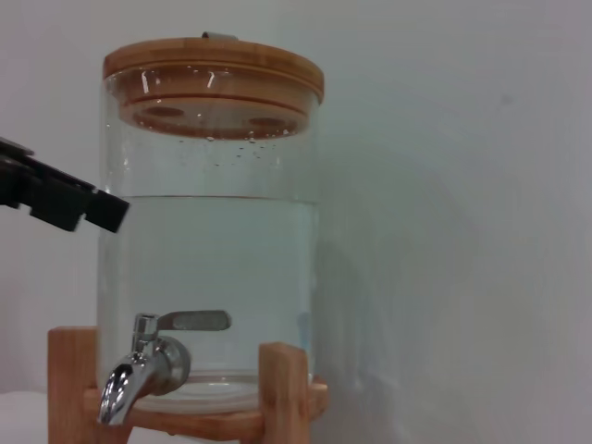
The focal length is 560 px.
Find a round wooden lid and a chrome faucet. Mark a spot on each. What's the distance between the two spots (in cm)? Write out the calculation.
Round wooden lid: at (216, 51), depth ≈ 32.6 cm
Chrome faucet: at (157, 365), depth ≈ 31.3 cm
Gap across the image ≈ 18.2 cm
Depth gap = 32.6 - 31.3 = 1.3 cm
Straight-line distance = sqrt(gap across the image^2 + depth gap^2) = sqrt(18.2^2 + 1.3^2) = 18.2 cm
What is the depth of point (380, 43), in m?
0.47
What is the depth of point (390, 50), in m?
0.46
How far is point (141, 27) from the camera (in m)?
0.63
